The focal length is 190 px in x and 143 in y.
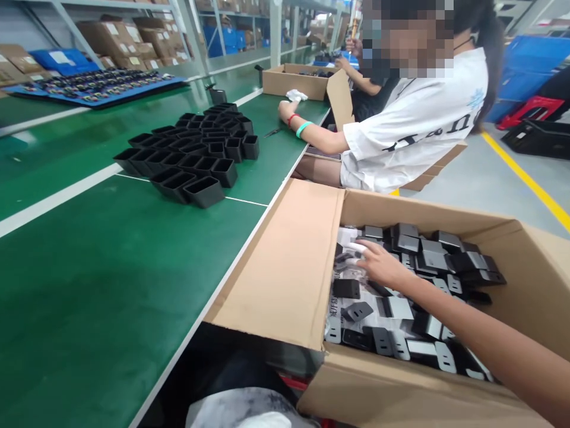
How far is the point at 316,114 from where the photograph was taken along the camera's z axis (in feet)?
2.402

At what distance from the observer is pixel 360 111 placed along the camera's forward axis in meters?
1.288

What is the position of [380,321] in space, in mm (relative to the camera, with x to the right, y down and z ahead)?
(231, 347, 453)

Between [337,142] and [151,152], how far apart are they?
0.439 metres

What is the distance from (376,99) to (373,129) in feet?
3.738

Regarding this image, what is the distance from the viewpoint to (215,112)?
0.548m

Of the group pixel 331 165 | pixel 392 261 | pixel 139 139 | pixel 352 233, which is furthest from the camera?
pixel 331 165

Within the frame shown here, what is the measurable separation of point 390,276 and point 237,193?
369mm

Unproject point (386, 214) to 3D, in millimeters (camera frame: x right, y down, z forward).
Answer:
(312, 2, 567)

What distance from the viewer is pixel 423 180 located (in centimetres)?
133.8

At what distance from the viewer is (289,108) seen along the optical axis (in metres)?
0.583

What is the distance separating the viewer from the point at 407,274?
1.156 feet

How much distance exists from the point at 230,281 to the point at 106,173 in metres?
0.416

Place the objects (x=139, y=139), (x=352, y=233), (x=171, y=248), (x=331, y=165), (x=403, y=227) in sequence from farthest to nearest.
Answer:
(x=331, y=165) → (x=352, y=233) → (x=403, y=227) → (x=139, y=139) → (x=171, y=248)

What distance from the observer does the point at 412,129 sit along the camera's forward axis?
1.423 ft

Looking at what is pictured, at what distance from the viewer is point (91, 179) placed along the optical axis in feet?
1.295

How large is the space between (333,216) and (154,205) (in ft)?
1.180

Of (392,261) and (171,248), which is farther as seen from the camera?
(392,261)

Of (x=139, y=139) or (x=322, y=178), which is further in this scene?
(x=322, y=178)

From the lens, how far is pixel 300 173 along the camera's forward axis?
793mm

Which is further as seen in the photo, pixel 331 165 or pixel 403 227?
pixel 331 165

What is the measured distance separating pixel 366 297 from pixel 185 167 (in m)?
0.587

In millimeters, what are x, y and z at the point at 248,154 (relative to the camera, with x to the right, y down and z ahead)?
(-91, -195, 459)
